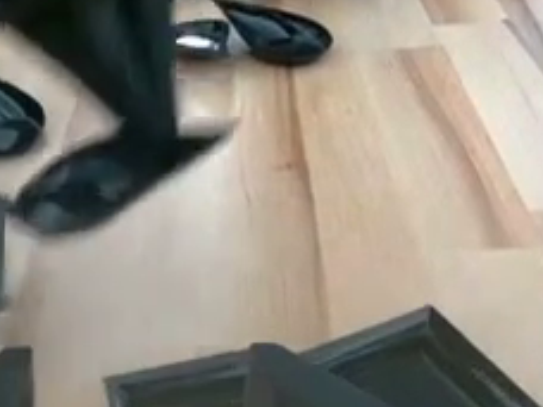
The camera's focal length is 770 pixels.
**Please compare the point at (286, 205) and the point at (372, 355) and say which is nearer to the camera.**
The point at (372, 355)

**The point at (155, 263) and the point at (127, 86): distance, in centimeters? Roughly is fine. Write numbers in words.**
Twelve centimetres

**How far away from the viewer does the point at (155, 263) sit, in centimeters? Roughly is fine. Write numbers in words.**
Thirty-six centimetres

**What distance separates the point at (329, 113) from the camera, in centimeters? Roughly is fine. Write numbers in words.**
Forty-seven centimetres

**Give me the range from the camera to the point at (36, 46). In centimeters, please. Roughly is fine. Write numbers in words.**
Twenty-seven centimetres

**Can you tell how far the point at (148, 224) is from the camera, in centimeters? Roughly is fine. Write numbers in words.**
Thirty-nine centimetres

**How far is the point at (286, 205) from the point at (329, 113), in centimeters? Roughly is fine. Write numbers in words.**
Nine centimetres

